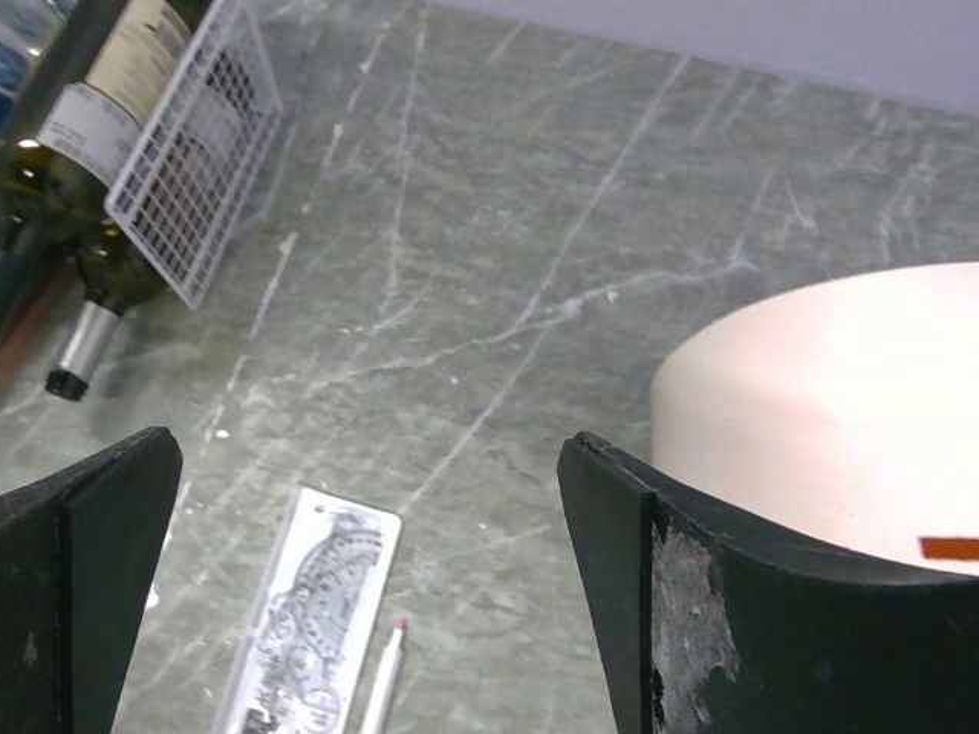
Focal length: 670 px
Would a move to the left bring the gripper in line with the bottle at (x=91, y=95)? Write 1 for yes and 0 for no.
Answer: 1
Is the wine rack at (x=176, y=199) sitting left or right of the fingertips?
Answer: left
Determine the axial distance between the fingertips and the wine rack. Use centimetres. Leave out the unit.
Answer: 30.2
